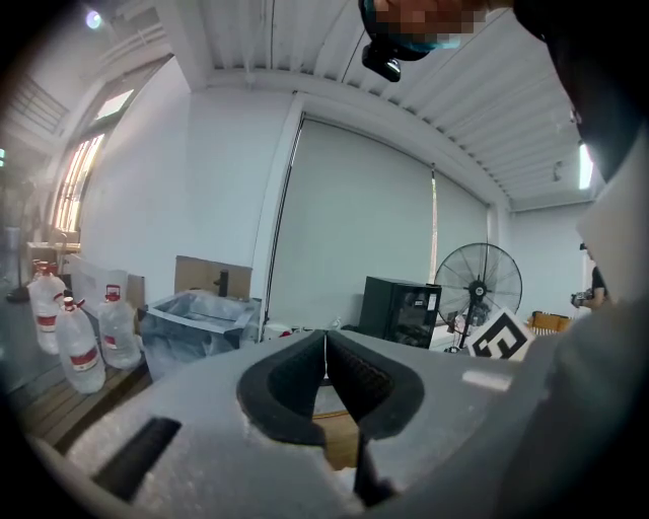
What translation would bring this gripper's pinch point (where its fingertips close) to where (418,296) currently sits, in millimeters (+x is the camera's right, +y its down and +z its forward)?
(561, 198, 730)

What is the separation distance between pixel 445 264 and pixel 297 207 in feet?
4.623

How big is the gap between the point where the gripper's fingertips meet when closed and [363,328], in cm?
116.8

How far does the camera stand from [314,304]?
1339mm

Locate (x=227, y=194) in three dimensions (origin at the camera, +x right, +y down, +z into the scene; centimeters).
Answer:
(-73.6, -46.3, 99.4)

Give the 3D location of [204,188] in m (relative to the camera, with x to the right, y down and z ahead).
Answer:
(-0.934, -0.522, 0.944)

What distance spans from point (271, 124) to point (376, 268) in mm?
1676

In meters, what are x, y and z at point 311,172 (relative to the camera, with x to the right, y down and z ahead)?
(-0.129, -0.781, 1.337)

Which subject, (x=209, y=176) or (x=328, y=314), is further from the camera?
(x=328, y=314)

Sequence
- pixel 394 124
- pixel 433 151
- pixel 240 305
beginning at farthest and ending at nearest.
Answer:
pixel 433 151 → pixel 394 124 → pixel 240 305

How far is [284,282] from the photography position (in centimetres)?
128.1

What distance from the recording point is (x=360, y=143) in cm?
146.1

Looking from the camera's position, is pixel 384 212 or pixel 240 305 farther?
pixel 384 212

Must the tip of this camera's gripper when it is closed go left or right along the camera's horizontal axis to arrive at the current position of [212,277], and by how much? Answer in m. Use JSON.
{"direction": "left", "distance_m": 0.798}

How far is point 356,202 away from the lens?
4.693 ft

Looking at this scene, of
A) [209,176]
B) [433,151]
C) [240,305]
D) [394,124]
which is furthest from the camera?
[433,151]

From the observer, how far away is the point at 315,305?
1340 millimetres

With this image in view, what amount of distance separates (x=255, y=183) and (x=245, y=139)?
45.1 cm

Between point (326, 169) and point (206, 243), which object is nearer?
point (206, 243)

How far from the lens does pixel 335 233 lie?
4.524ft

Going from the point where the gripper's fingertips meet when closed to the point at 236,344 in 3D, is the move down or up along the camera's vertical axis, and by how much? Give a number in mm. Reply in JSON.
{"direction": "down", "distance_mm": 292}

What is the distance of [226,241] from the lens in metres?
0.992

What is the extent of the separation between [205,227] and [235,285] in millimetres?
491

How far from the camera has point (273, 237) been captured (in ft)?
3.919

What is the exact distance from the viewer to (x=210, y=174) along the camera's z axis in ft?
3.127

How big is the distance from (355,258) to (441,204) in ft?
4.988

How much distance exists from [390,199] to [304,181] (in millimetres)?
921
